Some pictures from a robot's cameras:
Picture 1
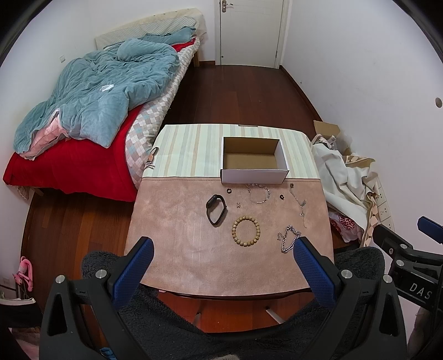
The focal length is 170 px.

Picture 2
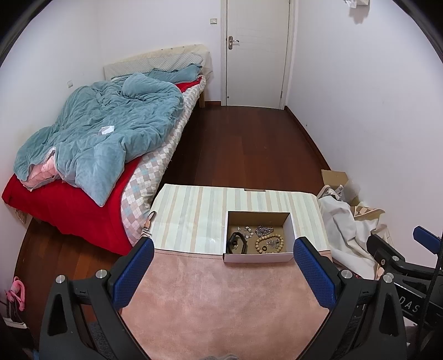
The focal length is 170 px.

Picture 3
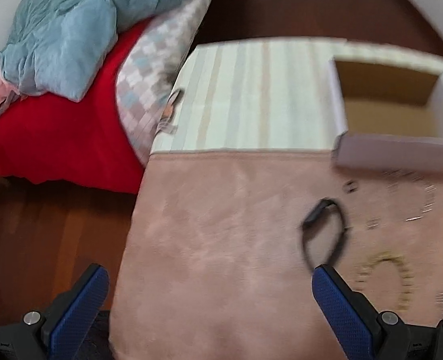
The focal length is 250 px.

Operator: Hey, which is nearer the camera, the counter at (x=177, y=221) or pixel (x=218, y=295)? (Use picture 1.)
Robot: pixel (x=218, y=295)
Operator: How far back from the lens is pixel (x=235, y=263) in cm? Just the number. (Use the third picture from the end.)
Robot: 37.9
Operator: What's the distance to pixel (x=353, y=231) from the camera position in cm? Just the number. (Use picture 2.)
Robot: 65.5
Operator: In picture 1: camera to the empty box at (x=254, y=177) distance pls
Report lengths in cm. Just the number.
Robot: 46.0
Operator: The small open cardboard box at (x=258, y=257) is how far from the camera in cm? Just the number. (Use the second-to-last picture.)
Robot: 37.7
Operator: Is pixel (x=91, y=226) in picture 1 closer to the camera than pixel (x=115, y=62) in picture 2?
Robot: yep
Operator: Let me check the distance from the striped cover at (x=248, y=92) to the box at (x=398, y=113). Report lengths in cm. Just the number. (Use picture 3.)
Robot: 22.7
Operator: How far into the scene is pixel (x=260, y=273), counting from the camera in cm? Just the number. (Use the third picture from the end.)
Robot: 36.6
